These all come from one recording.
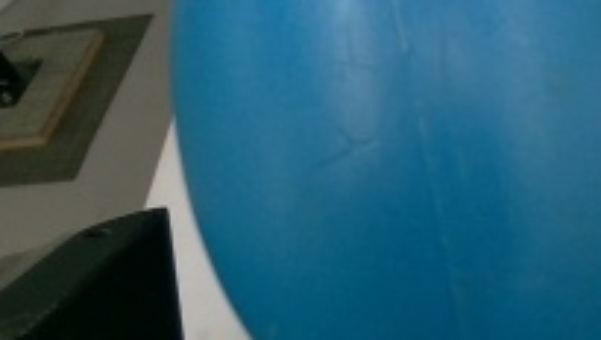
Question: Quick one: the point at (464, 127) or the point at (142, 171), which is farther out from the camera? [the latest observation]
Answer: point at (142, 171)

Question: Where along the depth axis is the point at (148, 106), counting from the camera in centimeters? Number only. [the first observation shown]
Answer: 150.6

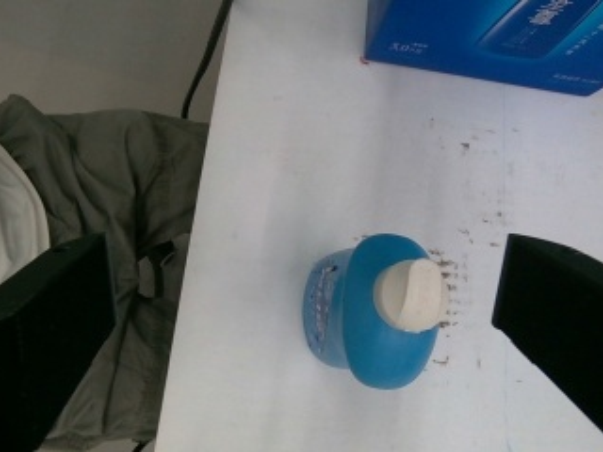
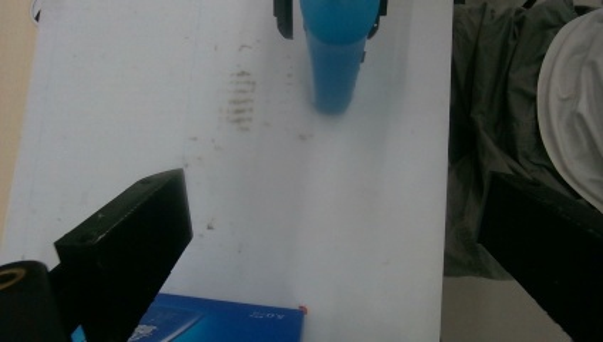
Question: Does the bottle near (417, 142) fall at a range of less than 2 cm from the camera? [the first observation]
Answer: No

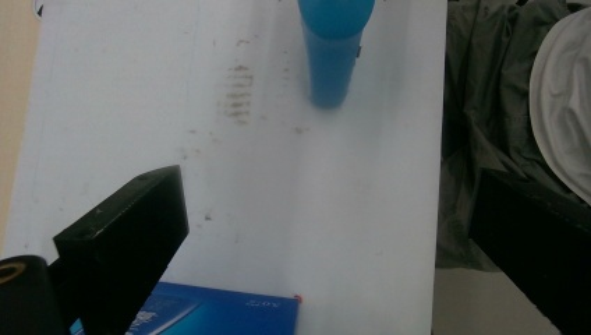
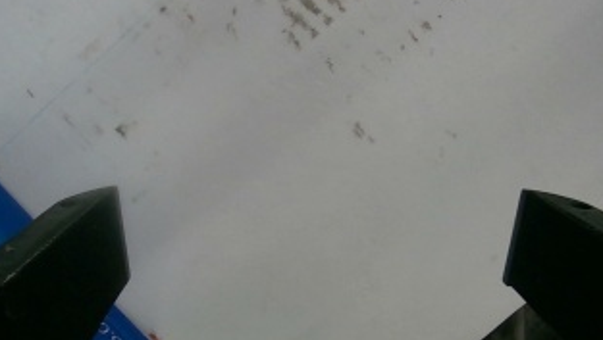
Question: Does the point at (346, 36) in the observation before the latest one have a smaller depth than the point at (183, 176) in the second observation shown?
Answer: Yes

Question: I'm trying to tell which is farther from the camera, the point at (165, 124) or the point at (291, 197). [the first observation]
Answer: point at (165, 124)

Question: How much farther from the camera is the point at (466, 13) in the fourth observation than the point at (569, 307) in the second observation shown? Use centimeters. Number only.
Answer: 40.6

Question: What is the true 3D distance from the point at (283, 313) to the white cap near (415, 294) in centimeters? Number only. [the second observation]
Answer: 20.0

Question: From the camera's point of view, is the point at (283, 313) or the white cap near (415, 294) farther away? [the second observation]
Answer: point at (283, 313)

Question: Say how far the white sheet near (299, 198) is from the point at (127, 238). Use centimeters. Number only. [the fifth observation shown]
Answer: 11.0

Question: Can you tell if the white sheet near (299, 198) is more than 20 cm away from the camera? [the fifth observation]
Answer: Yes

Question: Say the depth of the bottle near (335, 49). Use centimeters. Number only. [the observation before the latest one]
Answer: 21.5

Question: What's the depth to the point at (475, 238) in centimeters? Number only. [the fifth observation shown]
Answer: 27.7

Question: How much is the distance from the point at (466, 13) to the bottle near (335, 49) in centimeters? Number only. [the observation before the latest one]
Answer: 40.3

